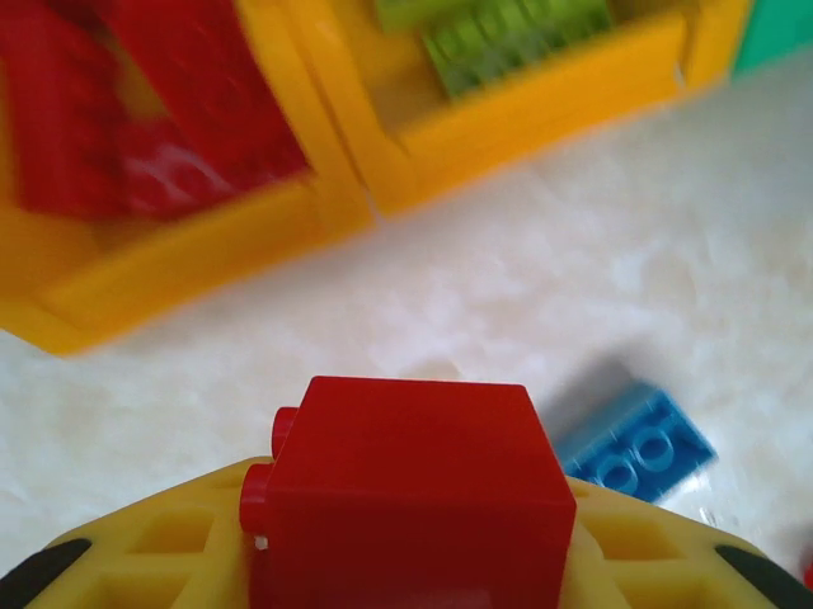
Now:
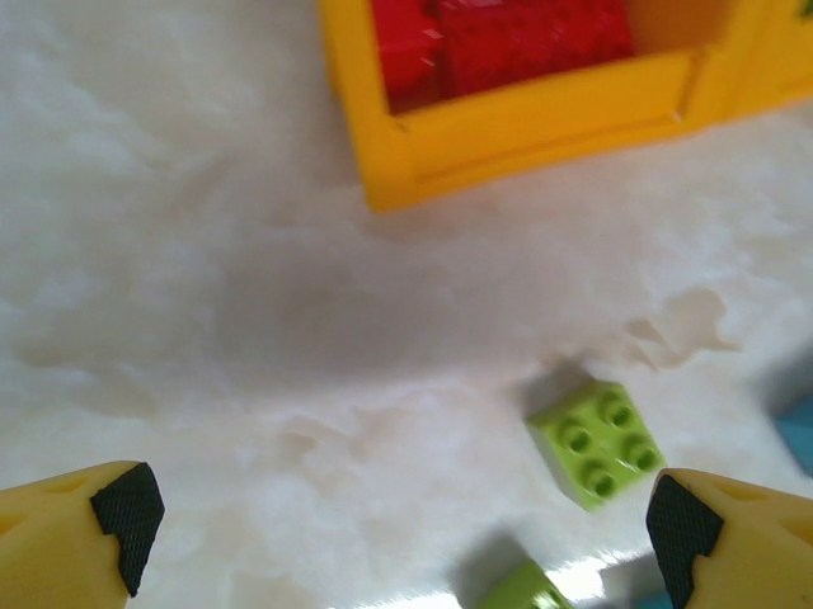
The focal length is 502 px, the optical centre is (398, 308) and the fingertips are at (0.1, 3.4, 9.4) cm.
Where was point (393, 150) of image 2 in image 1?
[40, 317]
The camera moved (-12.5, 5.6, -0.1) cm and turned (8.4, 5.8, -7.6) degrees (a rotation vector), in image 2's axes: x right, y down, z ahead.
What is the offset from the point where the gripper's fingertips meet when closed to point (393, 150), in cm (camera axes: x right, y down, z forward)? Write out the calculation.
Same point in image 1: (40, 317)
Lens distortion: small
With the camera's turn undone = (40, 317) rotated by (-8.4, -5.8, 7.6) degrees = (-49, 339)
Disparity in x = -49 - 393 = -442 px
Pixels from centre = -49 - 398 = -447 px
Depth = (focal length · move right - pixels from centre · move ahead) / disparity = (502 · (-12.5) - (-447) · (-0.1)) / (-442) = (-6275 - 44.7) / (-442) = -6319.7 / (-442) = 14.3 cm
Right of the camera = (x - centre x) · depth / focal length = (393 - 398) · 14.3 / 502 = -0.1 cm
Down from the camera = (y - centre y) · depth / focal length = (150 - 308) · 14.3 / 502 = -4.5 cm
Offset = (right, down, depth) - fingertips = (-0.1, -4.5, 14.3) - (0.1, 3.4, 9.4) = (-0.2, -7.9, 4.9) cm
Between the fingers? no
